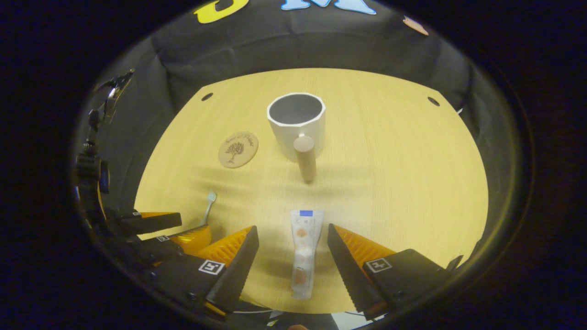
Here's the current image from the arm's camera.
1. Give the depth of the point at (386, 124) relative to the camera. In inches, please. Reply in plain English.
The point at (386, 124) has a depth from the camera of 9.6 inches.
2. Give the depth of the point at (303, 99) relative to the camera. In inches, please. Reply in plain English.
The point at (303, 99) has a depth from the camera of 7.1 inches.
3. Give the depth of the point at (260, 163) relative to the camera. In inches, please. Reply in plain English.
The point at (260, 163) has a depth from the camera of 9.6 inches.
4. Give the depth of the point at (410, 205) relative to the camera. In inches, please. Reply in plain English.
The point at (410, 205) has a depth from the camera of 7.0 inches.
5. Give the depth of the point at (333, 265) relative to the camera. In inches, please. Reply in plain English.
The point at (333, 265) has a depth from the camera of 6.4 inches.
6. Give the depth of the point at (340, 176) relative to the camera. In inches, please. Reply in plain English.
The point at (340, 176) has a depth from the camera of 8.5 inches.
